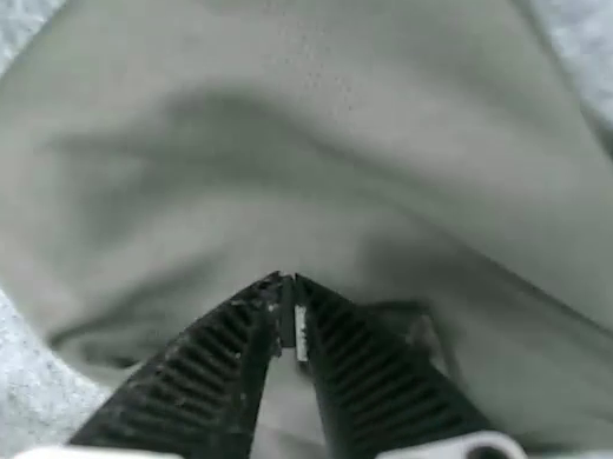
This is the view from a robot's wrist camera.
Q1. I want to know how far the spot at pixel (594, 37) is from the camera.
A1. 11.3 centimetres

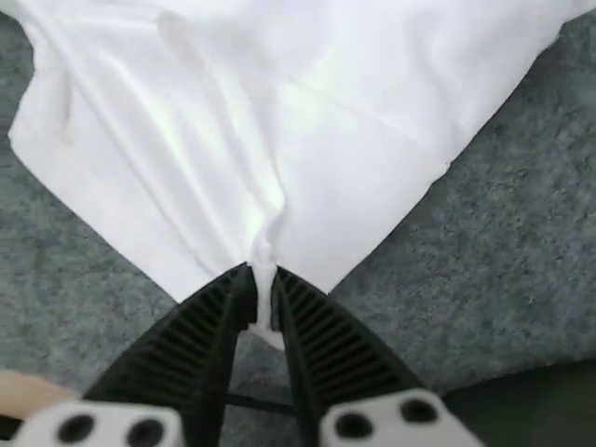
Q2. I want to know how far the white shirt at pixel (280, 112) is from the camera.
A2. 14.6 centimetres

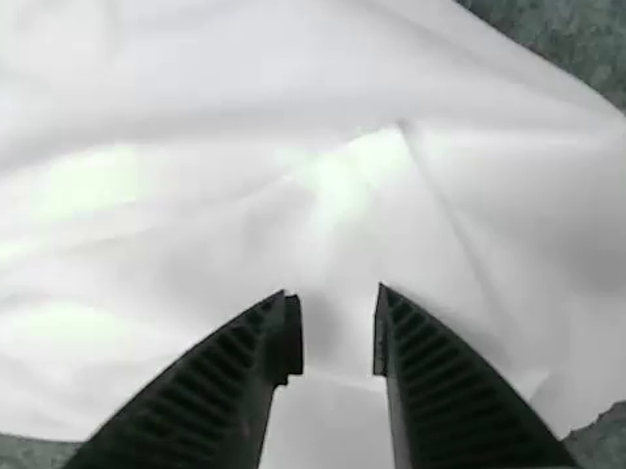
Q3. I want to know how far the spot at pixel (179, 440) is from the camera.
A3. 9.0 centimetres

